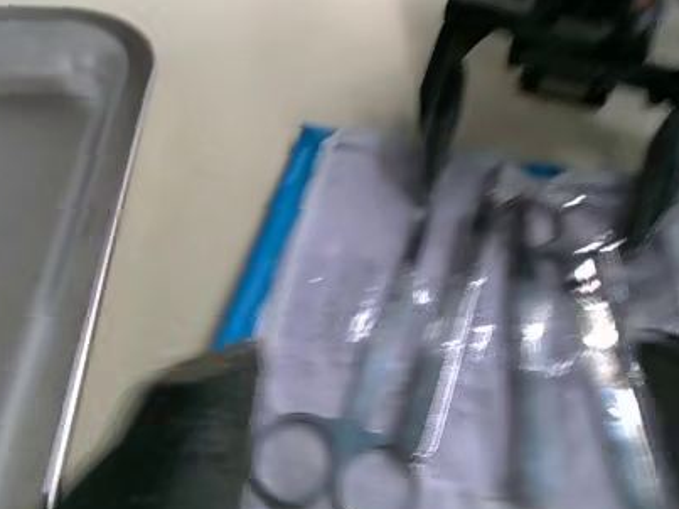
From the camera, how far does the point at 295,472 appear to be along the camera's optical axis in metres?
0.17

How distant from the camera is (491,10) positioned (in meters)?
0.23

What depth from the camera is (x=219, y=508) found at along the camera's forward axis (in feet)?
0.23

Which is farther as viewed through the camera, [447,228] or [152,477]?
[447,228]

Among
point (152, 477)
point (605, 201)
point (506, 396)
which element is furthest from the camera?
point (605, 201)

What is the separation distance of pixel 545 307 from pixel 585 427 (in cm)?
4.1

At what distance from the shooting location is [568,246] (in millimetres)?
222

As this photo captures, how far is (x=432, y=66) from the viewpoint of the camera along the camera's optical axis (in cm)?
24.0

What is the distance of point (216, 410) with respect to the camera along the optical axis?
0.07 m

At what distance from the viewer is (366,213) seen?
0.23 meters

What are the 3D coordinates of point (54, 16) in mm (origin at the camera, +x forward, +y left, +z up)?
(265, 108, 91)

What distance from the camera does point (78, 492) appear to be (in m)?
0.06

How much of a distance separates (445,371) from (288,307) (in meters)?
0.05

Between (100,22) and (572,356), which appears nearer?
(572,356)

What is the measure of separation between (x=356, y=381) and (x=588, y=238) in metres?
0.10

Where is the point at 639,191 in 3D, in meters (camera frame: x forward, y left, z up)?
(0.225, -0.104, 0.022)

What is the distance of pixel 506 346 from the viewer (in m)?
0.20

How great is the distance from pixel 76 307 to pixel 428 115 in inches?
5.21

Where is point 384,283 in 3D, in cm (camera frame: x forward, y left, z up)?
(21.3, -1.5, -1.0)

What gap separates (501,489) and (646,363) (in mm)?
92

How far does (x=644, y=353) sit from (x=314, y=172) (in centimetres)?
17.2

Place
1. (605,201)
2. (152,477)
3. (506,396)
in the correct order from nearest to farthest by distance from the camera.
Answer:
(152,477) → (506,396) → (605,201)
